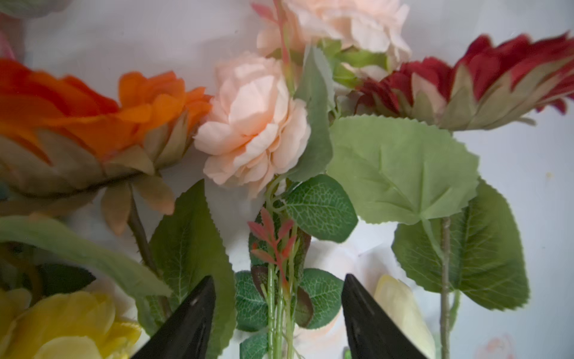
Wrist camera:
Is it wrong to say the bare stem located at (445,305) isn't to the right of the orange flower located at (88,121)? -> yes
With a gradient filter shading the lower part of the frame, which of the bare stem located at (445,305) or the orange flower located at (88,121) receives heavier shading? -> the bare stem
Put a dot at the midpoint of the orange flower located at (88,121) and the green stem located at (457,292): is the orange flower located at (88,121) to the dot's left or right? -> left
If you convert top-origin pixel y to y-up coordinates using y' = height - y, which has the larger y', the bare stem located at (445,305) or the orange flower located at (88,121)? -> the orange flower
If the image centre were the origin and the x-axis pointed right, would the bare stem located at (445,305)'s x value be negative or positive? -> positive
